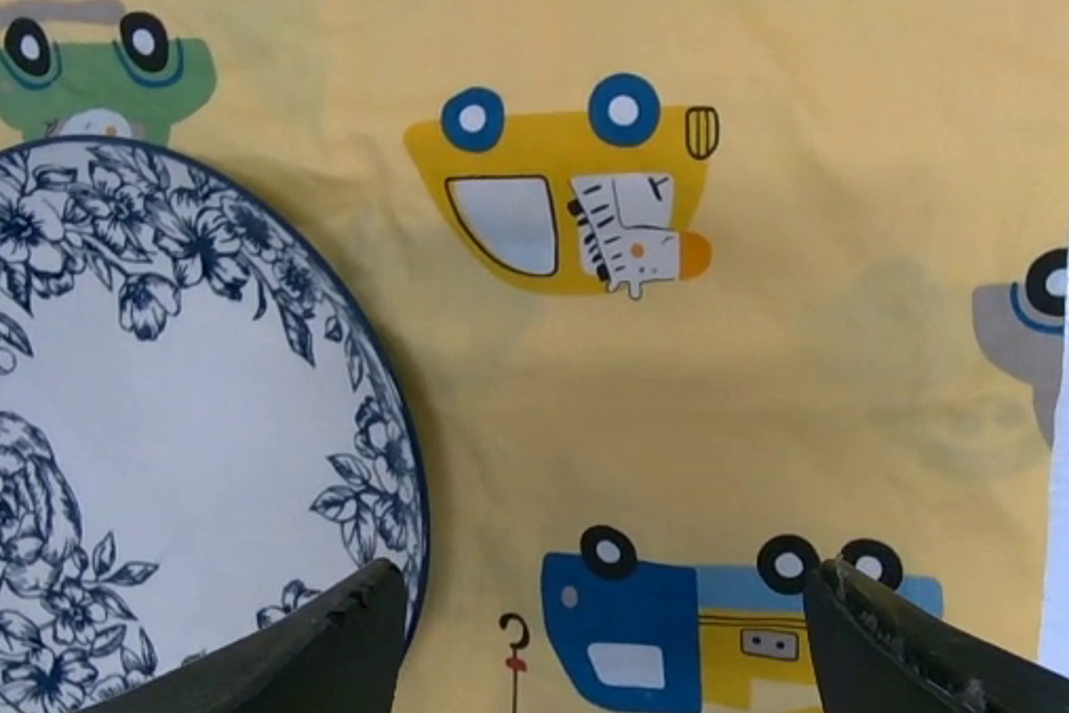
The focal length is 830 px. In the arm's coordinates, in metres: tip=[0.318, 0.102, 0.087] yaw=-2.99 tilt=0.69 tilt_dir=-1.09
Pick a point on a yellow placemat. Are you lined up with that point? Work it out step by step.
Yellow placemat: at (686, 216)
Where the gripper would land if lowered vertically: (693, 466)
Error right in the picture ≈ -0.002 m
Error up in the picture ≈ 0.070 m
Picture right, in the arm's axes = (cos(yaw), sin(yaw)) = (cos(-2.99), sin(-2.99)) = (-0.989, -0.151)
Picture up, in the arm's axes = (-sin(yaw), cos(yaw)) = (0.151, -0.989)
Move = error right * picture right + error up * picture up = -0.002 * (-0.989, -0.151) + 0.070 * (0.151, -0.989) = (0.013, -0.069) m
Goal = tip + move = (0.318, 0.102) + (0.013, -0.069) = (0.331, 0.033) m
Length of the move = sqrt(0.013^2 + (-0.069)^2) = 0.070 m
Lined up (within 0.02 m)? 0.070 >= 0.02, so no
